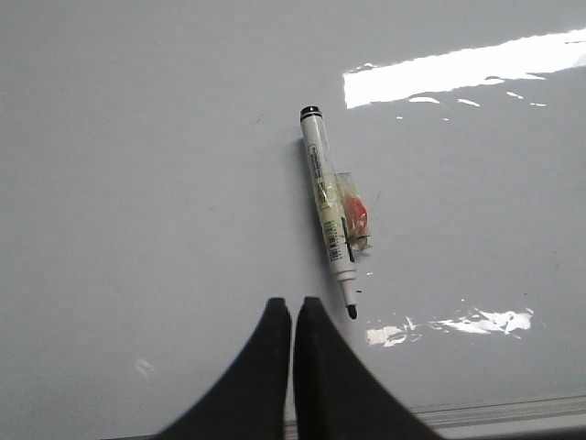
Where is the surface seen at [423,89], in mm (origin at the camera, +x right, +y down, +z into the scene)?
(91, -79, 319)

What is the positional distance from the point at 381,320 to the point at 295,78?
18.0 centimetres

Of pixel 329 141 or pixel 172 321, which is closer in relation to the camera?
pixel 172 321

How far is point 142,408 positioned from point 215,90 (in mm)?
217

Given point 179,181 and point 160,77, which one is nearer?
point 179,181

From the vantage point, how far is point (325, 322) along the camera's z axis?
97 millimetres

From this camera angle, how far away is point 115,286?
29.4 centimetres

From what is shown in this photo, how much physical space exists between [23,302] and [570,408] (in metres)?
0.335

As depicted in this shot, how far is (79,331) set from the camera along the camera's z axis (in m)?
0.287

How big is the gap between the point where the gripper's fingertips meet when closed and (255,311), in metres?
0.171

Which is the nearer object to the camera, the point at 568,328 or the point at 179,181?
the point at 568,328

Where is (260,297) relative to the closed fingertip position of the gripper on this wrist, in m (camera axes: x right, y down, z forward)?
(-0.021, 0.027, 0.168)

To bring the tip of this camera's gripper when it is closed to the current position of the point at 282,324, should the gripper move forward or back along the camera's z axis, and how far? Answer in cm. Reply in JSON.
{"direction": "back", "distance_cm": 1.9}

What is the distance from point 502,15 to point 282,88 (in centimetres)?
16.8

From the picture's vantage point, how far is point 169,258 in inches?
11.69

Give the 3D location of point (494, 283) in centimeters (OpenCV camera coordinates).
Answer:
(12.2, 5.0, 27.6)

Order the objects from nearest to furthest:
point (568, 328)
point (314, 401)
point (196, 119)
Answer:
point (314, 401), point (568, 328), point (196, 119)

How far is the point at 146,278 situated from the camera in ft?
0.964

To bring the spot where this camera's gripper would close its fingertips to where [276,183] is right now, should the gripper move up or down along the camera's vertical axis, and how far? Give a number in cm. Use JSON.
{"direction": "up", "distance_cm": 4.5}

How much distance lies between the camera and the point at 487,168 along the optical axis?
0.977ft

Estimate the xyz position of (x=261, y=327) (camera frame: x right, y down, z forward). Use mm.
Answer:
(-7, 26, 93)

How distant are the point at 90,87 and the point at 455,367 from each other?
0.318m

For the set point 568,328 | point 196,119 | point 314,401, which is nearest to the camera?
point 314,401

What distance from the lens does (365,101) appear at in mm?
320

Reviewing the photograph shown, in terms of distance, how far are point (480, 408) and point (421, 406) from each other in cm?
3.2

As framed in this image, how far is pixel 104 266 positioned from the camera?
0.299 metres

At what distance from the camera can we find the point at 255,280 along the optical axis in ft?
0.946
